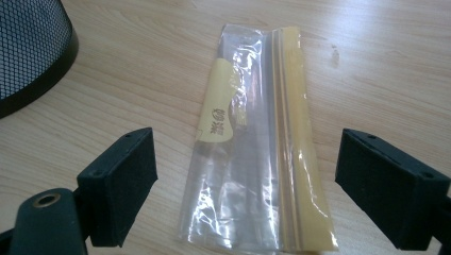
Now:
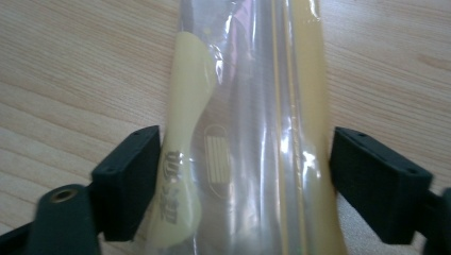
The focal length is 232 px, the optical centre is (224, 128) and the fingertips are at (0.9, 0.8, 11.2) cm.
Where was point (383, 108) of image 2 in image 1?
[339, 103]
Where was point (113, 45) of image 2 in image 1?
[176, 62]
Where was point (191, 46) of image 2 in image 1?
[222, 64]
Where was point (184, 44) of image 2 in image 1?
[218, 62]
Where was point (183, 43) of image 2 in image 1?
[217, 62]
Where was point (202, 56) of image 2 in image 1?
[228, 69]
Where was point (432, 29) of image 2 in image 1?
[361, 62]
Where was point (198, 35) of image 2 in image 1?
[228, 60]
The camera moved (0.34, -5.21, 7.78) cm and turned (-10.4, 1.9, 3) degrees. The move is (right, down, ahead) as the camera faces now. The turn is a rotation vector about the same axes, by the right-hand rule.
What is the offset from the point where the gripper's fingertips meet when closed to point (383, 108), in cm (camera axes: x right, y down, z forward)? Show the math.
In image 1: (339, 103)
Lens distortion: small
With the camera's turn undone = (339, 103) rotated by (10.4, -1.9, -3) degrees = (331, 54)
Parallax in y = 54 − 108 = -54 px
Pixels from centre = 54 − 128 = -74 px
Depth = (focal length × move down − pixels from centre × move ahead) ÷ parallax = (232 × (-5.21) − (-74) × 7.78) ÷ (-54) = (-1208.72 − (-575.72)) ÷ (-54) = -633 ÷ (-54) = 11.7 cm
Right of the camera = (x − centre x) × depth ÷ focal length = (383 − 224) × 11.7 ÷ 232 = 8.0 cm
Down from the camera = (y − centre y) × depth ÷ focal length = (108 − 128) × 11.7 ÷ 232 = -1.0 cm
From the fingertips = (right, down, depth) − fingertips = (8.0, -1.0, 11.7) − (0.9, 0.8, 11.2) = (7.1, -1.8, 0.5) cm
Would the fingertips close on that exact spot? no
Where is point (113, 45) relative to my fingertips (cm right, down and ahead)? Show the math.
In image 1: (176, 62)
Lens distortion: small
With the camera's turn undone = (176, 62) rotated by (10.4, -1.9, -3) degrees = (159, 16)
Parallax in x = 159 − 113 = 46 px
Pixels from centre = 159 − 224 = -65 px
Depth = (focal length × move right − pixels from centre × move ahead) ÷ parallax = (232 × 0.34 − (-65) × 7.78) ÷ 46 = (78.88 − (-505.7)) ÷ 46 = 584.58 ÷ 46 = 12.7 cm
Right of the camera = (x − centre x) × depth ÷ focal length = (113 − 224) × 12.7 ÷ 232 = -6.1 cm
Down from the camera = (y − centre y) × depth ÷ focal length = (45 − 128) × 12.7 ÷ 232 = -4.5 cm
From the fingertips = (right, down, depth) − fingertips = (-6.1, -4.5, 12.7) − (0.9, 0.8, 11.2) = (-7.0, -5.3, 1.5) cm
Would the fingertips close on that exact spot? no
